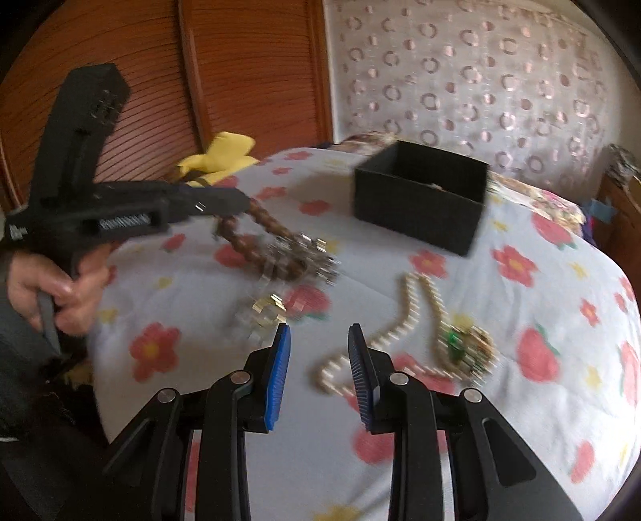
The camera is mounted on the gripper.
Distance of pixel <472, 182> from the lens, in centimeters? 24.3
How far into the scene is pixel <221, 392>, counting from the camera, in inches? 2.7
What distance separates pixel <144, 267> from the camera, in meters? 0.228
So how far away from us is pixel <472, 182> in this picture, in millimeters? 243
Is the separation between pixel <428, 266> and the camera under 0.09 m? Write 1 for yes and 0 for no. 0
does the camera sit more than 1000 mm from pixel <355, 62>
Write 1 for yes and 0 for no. 1
